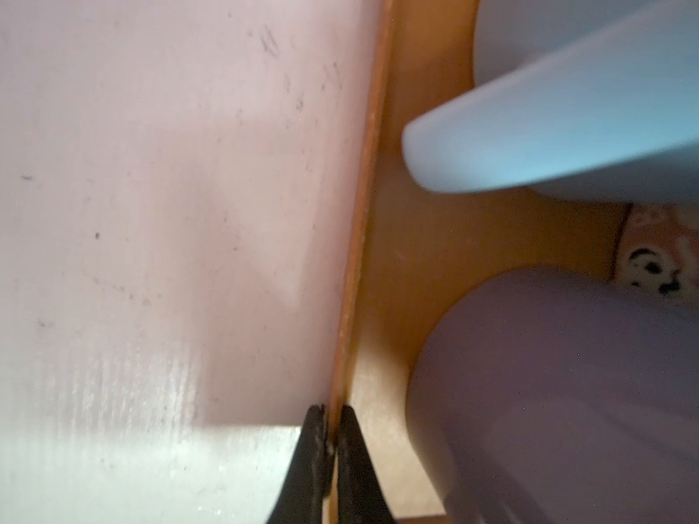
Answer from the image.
**Find the distance between the spot at pixel x=230, y=487 and the spot at pixel x=568, y=246.
1. 5.2 in
2. 2.8 in
3. 0.8 in
4. 1.5 in**
1.

**Tell me if the spot at pixel x=252, y=298 is nearer to the camera than 8 in.
1. Yes
2. No**
1.

**distance the spot at pixel x=525, y=234 and the spot at pixel x=284, y=300
1. 3.1 in
2. 6.6 in**
1.

**Let me know whether the spot at pixel x=284, y=300 is farther from the camera than 6.5 in.
1. No
2. Yes**
1.

**Camera-to-spot at pixel x=108, y=435 range?
1. 1.6 in
2. 3.2 in**
2.

**For this image, determine the depth of the spot at pixel x=568, y=246.
1. 4.1 in
2. 2.1 in**
1.

